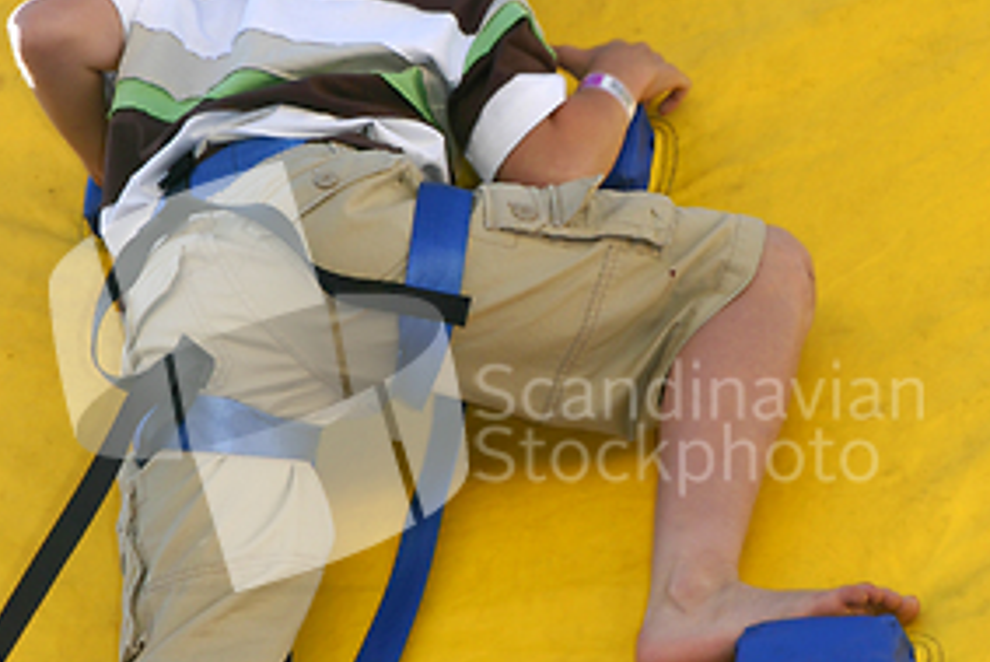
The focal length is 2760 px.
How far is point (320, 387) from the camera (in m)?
2.127
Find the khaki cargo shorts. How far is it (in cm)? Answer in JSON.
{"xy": [512, 355], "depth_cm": 210.5}
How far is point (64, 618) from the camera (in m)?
2.226
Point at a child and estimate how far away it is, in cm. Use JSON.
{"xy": [358, 148], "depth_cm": 214.8}
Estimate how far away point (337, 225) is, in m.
2.083
